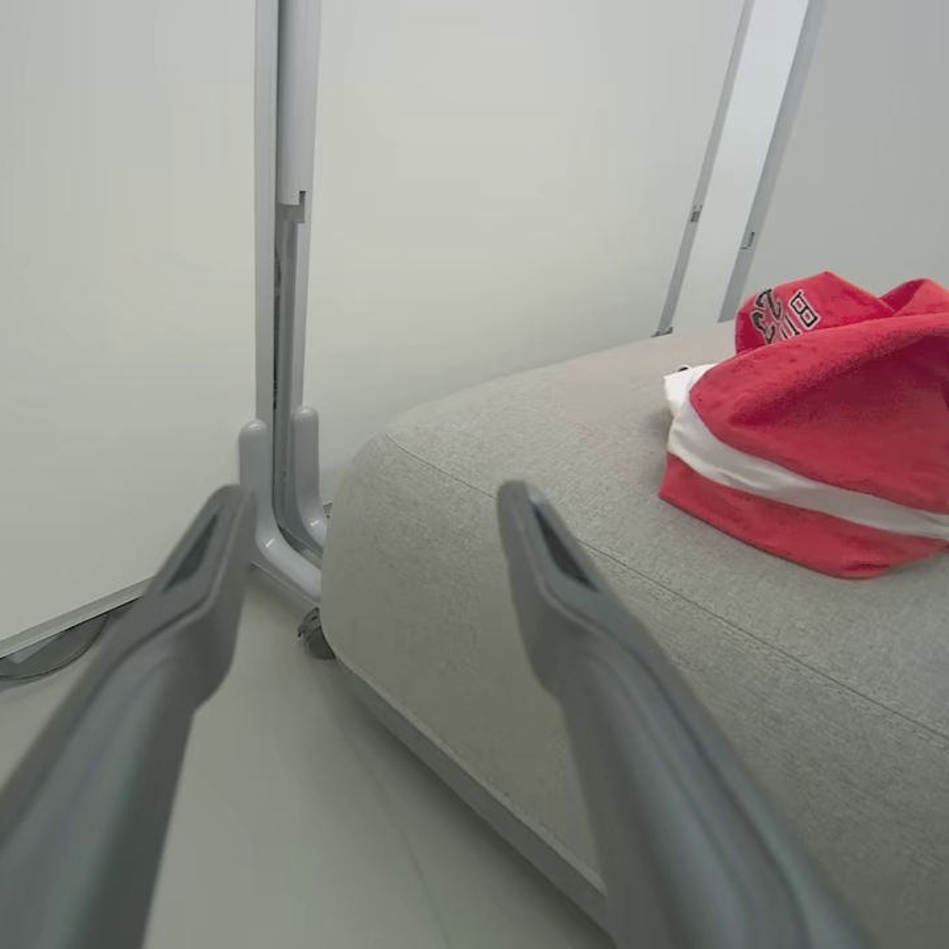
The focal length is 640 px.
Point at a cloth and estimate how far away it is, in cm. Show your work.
Position in the image: (845, 436)
Edges: (858, 576), (874, 296)
Span in pixels = sqrt((874 - 858)^2 + (576 - 296)^2) = 280 px
Real span: about 15.7 cm
Depth = focal length * real span / span in pixels = 640 * 15.7 / 280 = 35.9 cm
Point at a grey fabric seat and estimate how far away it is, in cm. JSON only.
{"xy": [944, 696], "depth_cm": 29.9}
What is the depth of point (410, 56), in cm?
72.8
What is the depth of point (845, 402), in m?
0.352
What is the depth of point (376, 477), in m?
0.541
